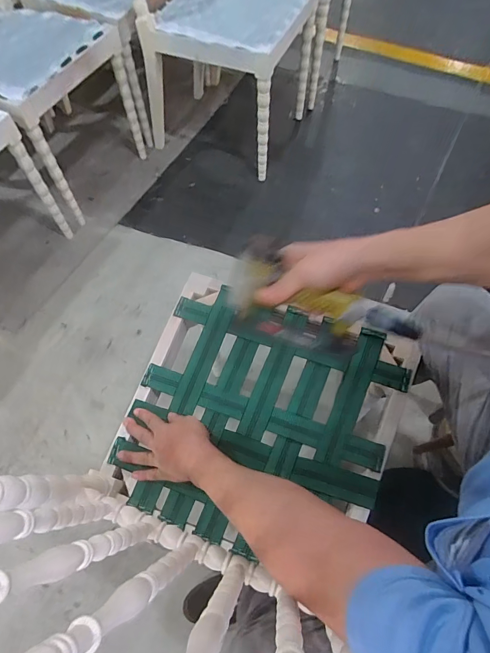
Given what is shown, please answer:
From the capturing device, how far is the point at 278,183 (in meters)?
1.598

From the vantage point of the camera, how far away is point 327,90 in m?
1.844

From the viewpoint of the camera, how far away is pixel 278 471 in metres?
0.574

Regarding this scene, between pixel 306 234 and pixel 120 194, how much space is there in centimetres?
73.8

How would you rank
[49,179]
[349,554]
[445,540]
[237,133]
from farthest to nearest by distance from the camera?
[237,133]
[49,179]
[349,554]
[445,540]

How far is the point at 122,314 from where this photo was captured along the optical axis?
1.316m

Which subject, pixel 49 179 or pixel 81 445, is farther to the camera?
pixel 49 179

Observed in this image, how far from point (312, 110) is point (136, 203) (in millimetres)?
919

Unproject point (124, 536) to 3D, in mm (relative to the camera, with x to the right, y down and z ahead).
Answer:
(-126, 220, 359)

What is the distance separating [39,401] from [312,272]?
1.047 meters

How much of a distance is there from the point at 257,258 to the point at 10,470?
97.3 centimetres

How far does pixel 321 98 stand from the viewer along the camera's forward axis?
1838 mm

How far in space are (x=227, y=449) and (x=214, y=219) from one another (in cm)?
105.2

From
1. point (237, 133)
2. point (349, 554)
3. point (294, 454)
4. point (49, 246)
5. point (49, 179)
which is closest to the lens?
point (349, 554)

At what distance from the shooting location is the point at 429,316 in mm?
646

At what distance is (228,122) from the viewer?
176.5 centimetres

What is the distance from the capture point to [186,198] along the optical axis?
4.983 feet

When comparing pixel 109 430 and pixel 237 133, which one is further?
pixel 237 133

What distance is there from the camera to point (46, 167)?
4.193ft

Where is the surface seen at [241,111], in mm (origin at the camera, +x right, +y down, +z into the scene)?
(-16, -896, 1733)

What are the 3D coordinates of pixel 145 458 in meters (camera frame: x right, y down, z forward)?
(-0.162, 0.217, 0.578)

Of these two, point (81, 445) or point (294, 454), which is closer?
point (294, 454)

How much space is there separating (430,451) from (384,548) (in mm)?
788
